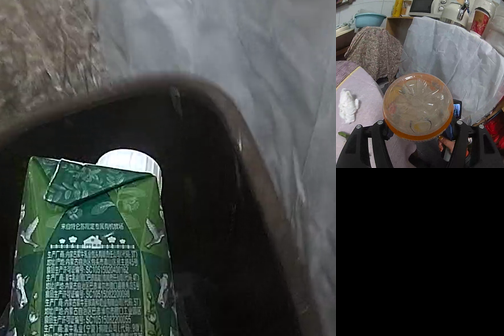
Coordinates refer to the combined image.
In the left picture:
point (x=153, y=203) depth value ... 11.0 cm
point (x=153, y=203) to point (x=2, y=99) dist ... 64.8 cm
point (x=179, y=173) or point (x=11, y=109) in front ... point (x=179, y=173)
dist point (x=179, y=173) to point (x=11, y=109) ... 53.9 cm
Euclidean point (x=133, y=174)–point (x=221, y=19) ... 19.6 cm
